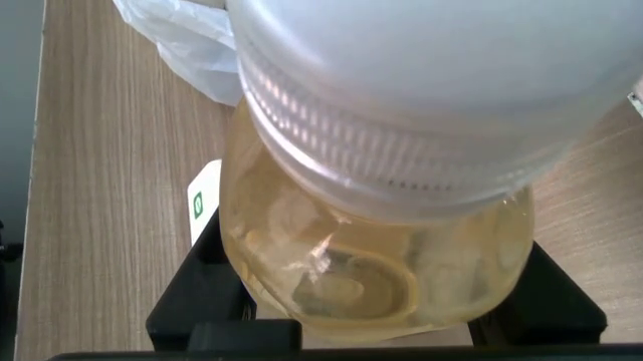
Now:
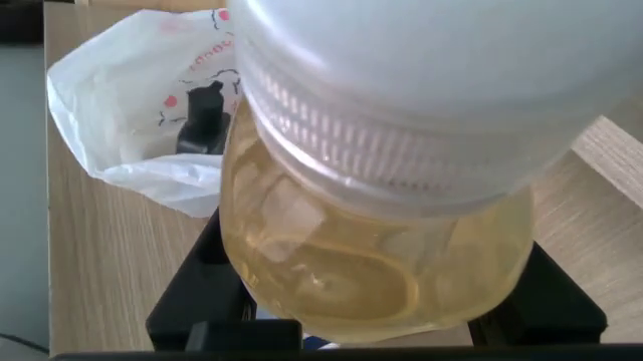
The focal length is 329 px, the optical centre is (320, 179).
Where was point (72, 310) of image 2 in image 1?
[61, 155]
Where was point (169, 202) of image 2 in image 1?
[197, 70]
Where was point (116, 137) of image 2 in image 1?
out of view
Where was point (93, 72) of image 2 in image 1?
out of view
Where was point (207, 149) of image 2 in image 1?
hidden
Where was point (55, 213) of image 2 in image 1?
[52, 39]
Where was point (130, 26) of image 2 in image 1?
out of view
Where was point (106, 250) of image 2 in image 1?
[109, 102]
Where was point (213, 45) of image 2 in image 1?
out of view
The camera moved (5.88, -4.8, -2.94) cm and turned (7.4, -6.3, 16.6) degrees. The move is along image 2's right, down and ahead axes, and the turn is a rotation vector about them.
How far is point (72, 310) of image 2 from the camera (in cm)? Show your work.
Match in image 1: (61, 155)
Lens distortion: small
Corrected for the turn = (61, 155) rotated by (-7.4, 6.3, -16.6) degrees = (121, 263)
Disparity in x = 121 - 72 = 49 px
Pixels from centre = 121 - 320 = -199 px
Depth = (focal length * move right - pixels from centre * move ahead) / disparity = (329 * 5.88 - (-199) * (-2.94)) / 49 = (1934.52 - 585.06) / 49 = 1349.46 / 49 = 27.5 cm
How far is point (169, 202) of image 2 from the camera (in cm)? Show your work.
Match in image 1: (197, 70)
Lens distortion: small
Corrected for the turn = (197, 70) rotated by (-7.4, 6.3, -16.6) degrees = (221, 150)
Disparity in x = 221 - 169 = 52 px
Pixels from centre = 221 - 320 = -99 px
Depth = (focal length * move right - pixels from centre * move ahead) / disparity = (329 * 5.88 - (-99) * (-2.94)) / 52 = (1934.52 - 291.06) / 52 = 1643.46 / 52 = 31.6 cm
